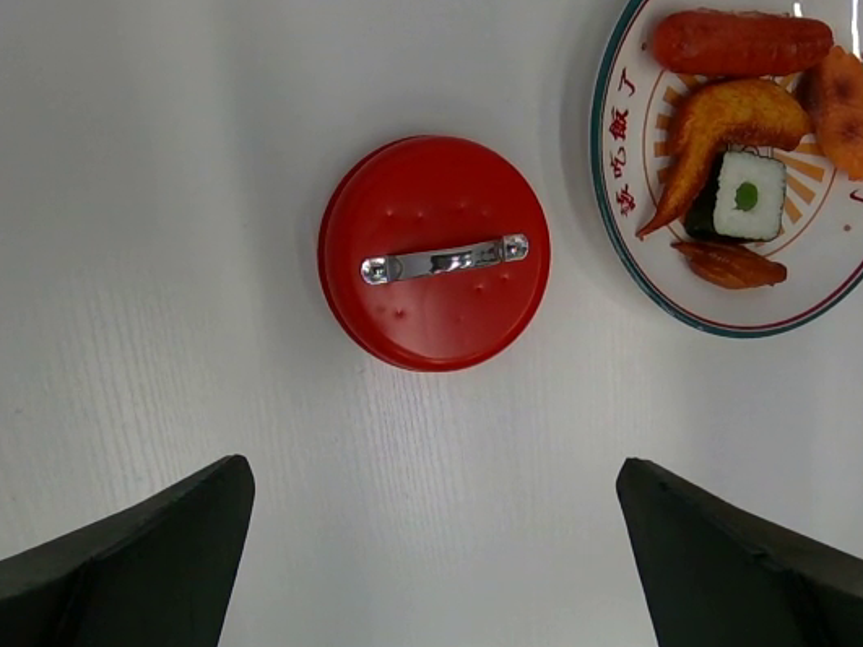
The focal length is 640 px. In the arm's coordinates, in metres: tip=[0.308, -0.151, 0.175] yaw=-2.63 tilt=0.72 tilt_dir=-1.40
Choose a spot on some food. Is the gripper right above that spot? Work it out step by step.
Food: at (707, 43)
Where the gripper would land: (345, 367)
Offset right in the image ~ 0.159 m
Offset up in the image ~ 0.150 m
Image right, in the arm's axes = (cos(yaw), sin(yaw)) = (cos(-2.63), sin(-2.63)) = (-0.872, -0.490)
Image up, in the arm's axes = (-sin(yaw), cos(yaw)) = (0.490, -0.872)
Move = offset right * image right + offset up * image up = 0.159 * (-0.872, -0.490) + 0.150 * (0.490, -0.872) = (-0.065, -0.209) m
Goal = tip + move = (0.308, -0.151) + (-0.065, -0.209) = (0.243, -0.360) m
Distance to move = sqrt((-0.065)**2 + (-0.209)**2) = 0.219 m
Lined up (within 0.02 m)? 0.219 >= 0.02, so no
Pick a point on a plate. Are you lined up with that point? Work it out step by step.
Plate: at (841, 221)
Where the gripper would land: (345, 367)
Offset right in the image ~ 0.275 m
Offset up in the image ~ 0.077 m
Image right, in the arm's axes = (cos(yaw), sin(yaw)) = (cos(-2.63), sin(-2.63)) = (-0.872, -0.490)
Image up, in the arm's axes = (-sin(yaw), cos(yaw)) = (0.490, -0.872)
Move = offset right * image right + offset up * image up = 0.275 * (-0.872, -0.490) + 0.077 * (0.490, -0.872) = (-0.202, -0.202) m
Goal = tip + move = (0.308, -0.151) + (-0.202, -0.202) = (0.106, -0.353) m
Distance to move = sqrt((-0.202)**2 + (-0.202)**2) = 0.286 m
Lined up (within 0.02 m)? 0.286 >= 0.02, so no
